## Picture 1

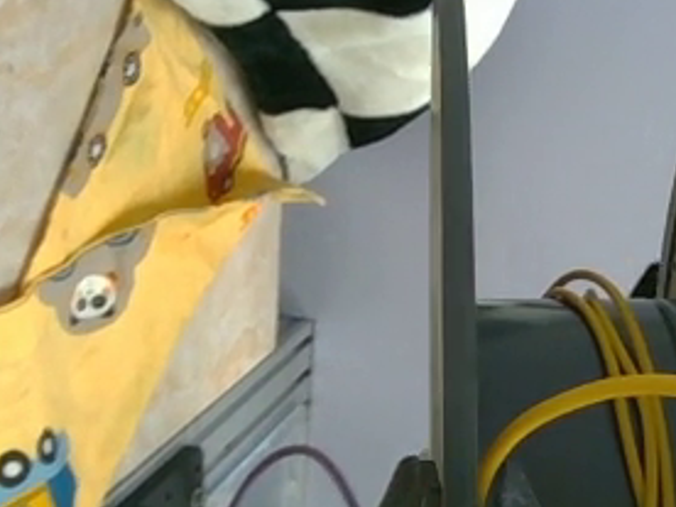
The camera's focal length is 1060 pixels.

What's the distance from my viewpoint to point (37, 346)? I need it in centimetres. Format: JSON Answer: {"result_cm": 51.7}
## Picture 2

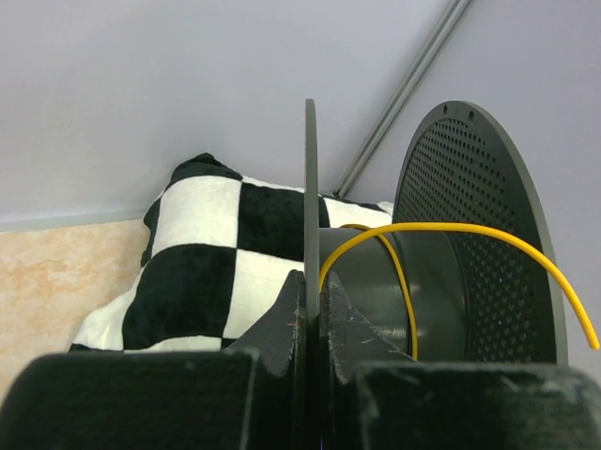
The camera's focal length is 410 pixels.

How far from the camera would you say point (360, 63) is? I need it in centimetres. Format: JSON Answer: {"result_cm": 81.2}
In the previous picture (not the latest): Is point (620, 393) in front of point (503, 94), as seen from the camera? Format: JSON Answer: {"result": true}
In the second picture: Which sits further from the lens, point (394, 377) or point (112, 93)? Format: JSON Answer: {"result": "point (112, 93)"}
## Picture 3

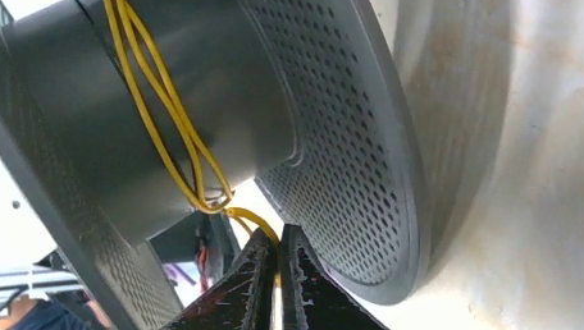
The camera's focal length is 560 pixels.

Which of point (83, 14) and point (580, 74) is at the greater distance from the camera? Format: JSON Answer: {"result": "point (83, 14)"}
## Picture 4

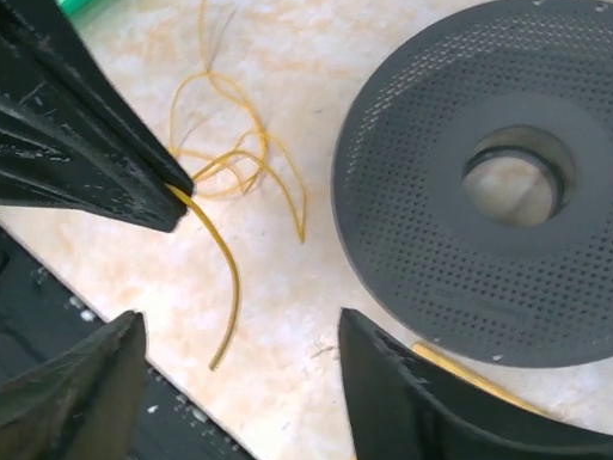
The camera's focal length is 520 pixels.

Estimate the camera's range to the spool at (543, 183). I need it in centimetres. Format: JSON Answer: {"result_cm": 34.3}
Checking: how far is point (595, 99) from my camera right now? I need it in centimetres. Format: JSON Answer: {"result_cm": 27.9}
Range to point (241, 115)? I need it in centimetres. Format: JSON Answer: {"result_cm": 40.2}
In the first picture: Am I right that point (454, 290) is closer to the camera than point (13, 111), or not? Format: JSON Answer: {"result": true}
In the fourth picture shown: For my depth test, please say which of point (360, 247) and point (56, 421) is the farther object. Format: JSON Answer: {"result": "point (360, 247)"}
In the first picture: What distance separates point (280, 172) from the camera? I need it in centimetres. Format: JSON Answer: {"result_cm": 77.8}
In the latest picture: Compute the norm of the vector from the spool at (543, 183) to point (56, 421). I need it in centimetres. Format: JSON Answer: {"result_cm": 33.3}
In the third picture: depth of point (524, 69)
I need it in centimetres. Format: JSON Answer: {"result_cm": 12.0}
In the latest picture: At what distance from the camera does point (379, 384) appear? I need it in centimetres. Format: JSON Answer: {"result_cm": 10.0}
